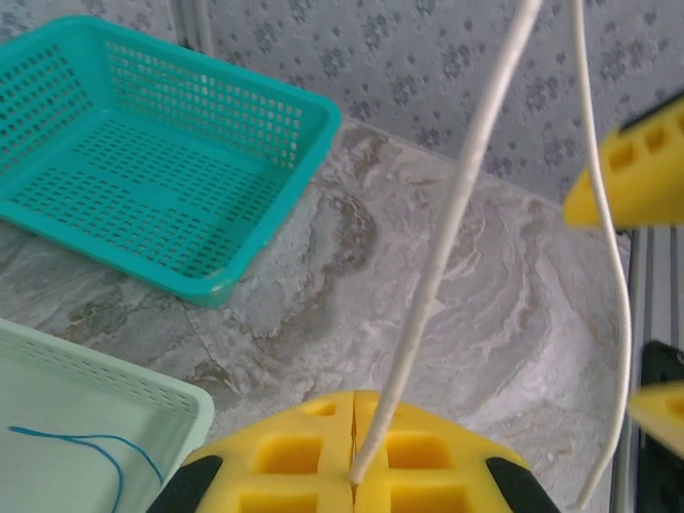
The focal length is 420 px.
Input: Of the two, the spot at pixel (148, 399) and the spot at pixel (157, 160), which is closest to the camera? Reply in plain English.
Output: The spot at pixel (148, 399) is in front.
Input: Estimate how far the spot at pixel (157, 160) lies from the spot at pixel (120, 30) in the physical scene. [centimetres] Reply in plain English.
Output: That's roughly 14.8 cm.
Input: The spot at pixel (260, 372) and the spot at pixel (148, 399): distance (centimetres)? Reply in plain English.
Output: About 9.4 cm.
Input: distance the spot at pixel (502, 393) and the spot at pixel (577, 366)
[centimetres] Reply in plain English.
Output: Roughly 9.2 cm.
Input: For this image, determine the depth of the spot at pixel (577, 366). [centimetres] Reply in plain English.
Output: Roughly 42.2 cm.
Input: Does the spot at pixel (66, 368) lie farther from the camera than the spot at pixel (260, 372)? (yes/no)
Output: no
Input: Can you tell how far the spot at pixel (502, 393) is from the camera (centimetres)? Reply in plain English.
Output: Around 39.5 cm.
